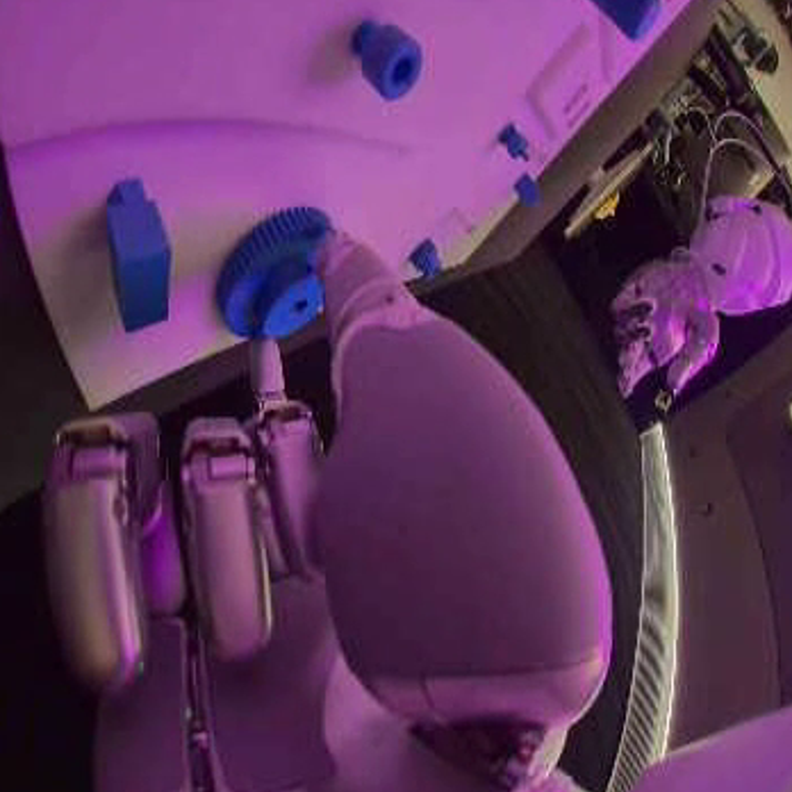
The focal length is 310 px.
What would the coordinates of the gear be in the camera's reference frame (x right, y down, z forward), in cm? (-3.0, -3.5, 11.9)
